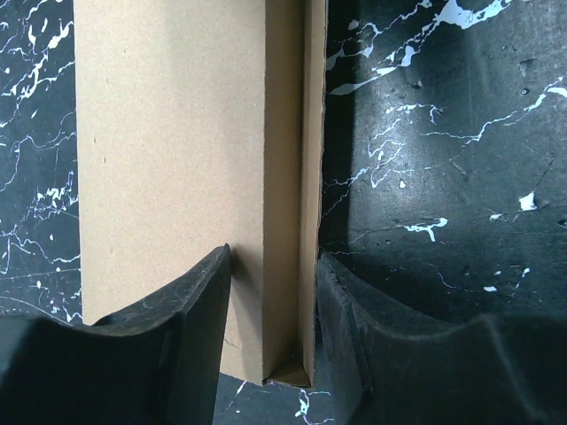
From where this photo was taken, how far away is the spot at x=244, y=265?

approximately 148 millimetres

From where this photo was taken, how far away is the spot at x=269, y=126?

approximately 138 millimetres

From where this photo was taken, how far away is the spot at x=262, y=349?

approximately 149 millimetres

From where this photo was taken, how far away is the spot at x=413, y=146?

approximately 139 millimetres

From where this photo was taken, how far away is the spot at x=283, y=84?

approximately 141 millimetres

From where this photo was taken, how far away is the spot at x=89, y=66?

approximately 188 millimetres

